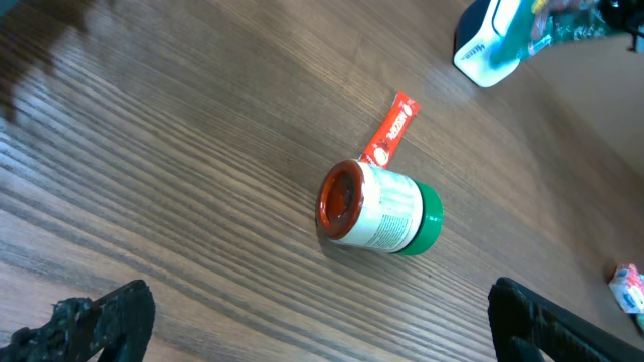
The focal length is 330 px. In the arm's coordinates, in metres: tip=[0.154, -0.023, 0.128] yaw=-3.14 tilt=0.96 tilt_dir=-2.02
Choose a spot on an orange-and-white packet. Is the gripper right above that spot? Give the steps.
Orange-and-white packet: pixel (376, 155)
Going straight down, the gripper lands at: (204, 302)
Offset right in the picture ≈ 0.144 m
Offset up in the picture ≈ 0.139 m
Picture right, in the arm's axes = (cos(yaw), sin(yaw)) = (cos(-3.14), sin(-3.14)) = (-1.000, -0.002)
Picture up, in the arm's axes = (-sin(yaw), cos(yaw)) = (0.002, -1.000)
Move = offset right × picture right + offset up × picture up = 0.144 × (-1.000, -0.002) + 0.139 × (0.002, -1.000) = (-0.144, -0.139) m
Goal = tip + move = (0.154, -0.023) + (-0.144, -0.139) = (0.010, -0.162) m
Length of the move = √((-0.144)² + (-0.139)²) = 0.200 m
Lined up (within 0.02 m)? 0.200 ≥ 0.02, so no
